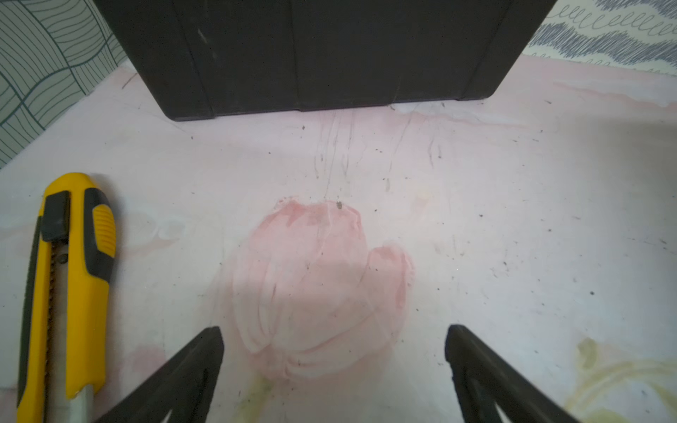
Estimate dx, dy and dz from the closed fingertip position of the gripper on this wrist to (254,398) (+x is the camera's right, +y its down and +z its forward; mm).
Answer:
(-39, 38, 21)

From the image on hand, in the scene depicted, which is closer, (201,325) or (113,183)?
(201,325)

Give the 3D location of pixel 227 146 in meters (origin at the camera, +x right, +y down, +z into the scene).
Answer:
(-0.091, -0.047, 0.203)

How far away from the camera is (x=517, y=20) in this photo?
0.190 metres

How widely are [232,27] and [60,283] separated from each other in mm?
172

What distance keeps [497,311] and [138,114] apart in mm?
319

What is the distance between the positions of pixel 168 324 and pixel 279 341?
0.204 ft

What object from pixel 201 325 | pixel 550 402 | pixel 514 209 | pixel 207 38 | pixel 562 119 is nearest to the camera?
pixel 550 402

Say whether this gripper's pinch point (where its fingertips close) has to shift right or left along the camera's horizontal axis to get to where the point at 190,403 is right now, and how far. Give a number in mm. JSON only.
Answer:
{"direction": "left", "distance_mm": 49}

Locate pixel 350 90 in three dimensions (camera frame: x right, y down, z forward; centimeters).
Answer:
(1.5, -9.9, 21.8)

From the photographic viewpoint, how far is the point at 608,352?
0.444 feet

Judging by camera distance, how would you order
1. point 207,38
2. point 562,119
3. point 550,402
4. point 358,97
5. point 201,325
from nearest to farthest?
point 550,402 → point 201,325 → point 207,38 → point 358,97 → point 562,119

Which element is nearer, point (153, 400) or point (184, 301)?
point (153, 400)

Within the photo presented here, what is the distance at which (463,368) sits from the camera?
0.279ft

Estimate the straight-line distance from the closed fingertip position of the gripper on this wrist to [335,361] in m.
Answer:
0.041

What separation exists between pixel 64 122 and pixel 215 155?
5.51 inches

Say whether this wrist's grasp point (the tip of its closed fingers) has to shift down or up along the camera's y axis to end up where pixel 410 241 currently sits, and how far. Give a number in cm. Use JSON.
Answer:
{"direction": "up", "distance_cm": 2.7}

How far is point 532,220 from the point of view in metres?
0.180

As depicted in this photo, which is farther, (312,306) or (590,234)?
(590,234)

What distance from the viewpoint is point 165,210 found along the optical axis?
16.7cm

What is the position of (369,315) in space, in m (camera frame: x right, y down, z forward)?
(0.021, 0.060, 0.139)

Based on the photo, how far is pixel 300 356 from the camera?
4.97 inches

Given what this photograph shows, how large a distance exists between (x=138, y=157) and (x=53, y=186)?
0.172 feet

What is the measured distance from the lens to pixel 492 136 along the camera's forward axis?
0.230m

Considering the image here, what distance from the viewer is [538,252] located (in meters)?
0.166

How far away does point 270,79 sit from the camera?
0.636ft

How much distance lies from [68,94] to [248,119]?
0.679 ft
